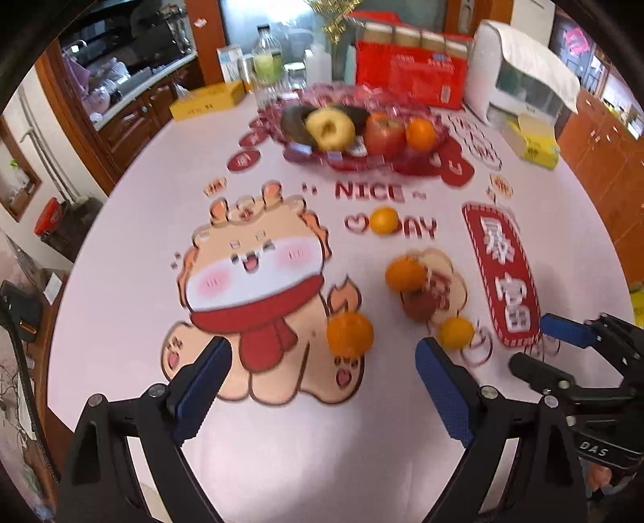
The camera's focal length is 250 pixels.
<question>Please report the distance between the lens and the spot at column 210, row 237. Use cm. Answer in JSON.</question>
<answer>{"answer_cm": 28.1}</answer>
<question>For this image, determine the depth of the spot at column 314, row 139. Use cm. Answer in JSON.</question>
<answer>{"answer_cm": 30.5}</answer>
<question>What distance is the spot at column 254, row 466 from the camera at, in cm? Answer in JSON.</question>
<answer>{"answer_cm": 16.5}</answer>
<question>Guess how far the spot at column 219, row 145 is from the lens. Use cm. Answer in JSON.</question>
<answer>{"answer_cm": 38.3}</answer>
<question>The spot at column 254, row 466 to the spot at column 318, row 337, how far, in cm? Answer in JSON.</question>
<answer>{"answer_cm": 13.9}</answer>
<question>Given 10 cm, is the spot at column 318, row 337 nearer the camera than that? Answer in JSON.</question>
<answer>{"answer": false}</answer>
